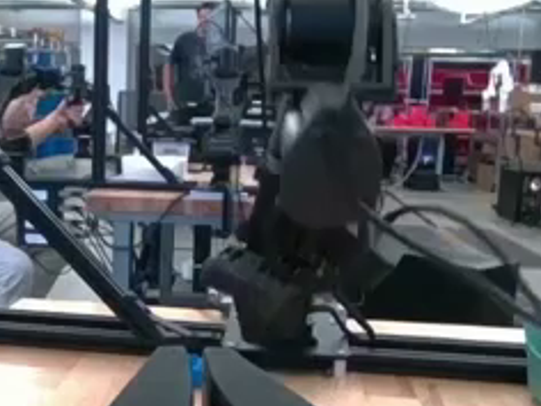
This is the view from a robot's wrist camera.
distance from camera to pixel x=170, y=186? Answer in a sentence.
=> Relative to the camera, pixel x=170, y=186 sits at a depth of 2.30 m.
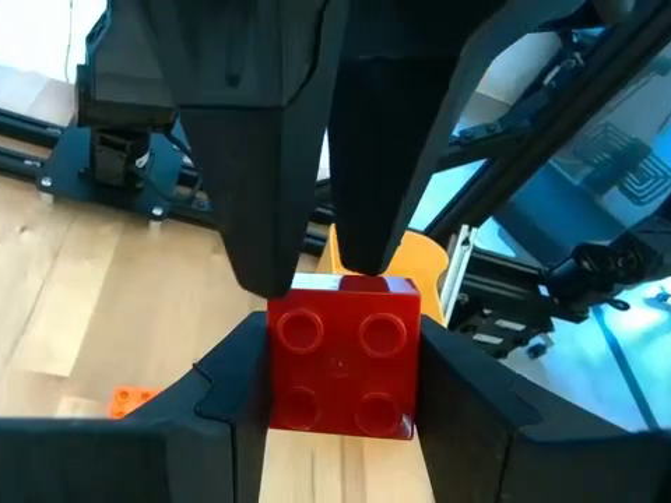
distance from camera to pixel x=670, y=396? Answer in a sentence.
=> Relative to the camera, pixel x=670, y=396 sits at a depth of 1.92 m.
